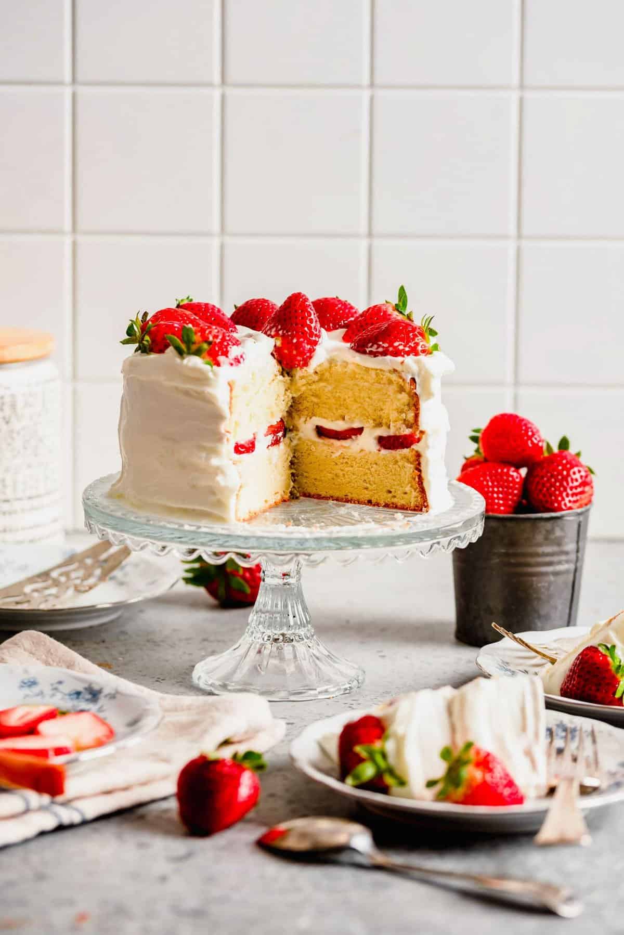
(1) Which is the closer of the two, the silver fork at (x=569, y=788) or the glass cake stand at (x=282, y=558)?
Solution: the silver fork
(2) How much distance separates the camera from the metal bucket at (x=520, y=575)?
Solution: approx. 1142mm
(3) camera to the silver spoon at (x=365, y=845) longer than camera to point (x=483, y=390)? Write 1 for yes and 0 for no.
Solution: 0
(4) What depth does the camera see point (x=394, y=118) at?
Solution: approx. 1412mm
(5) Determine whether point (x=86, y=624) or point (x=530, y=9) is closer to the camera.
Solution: point (x=86, y=624)
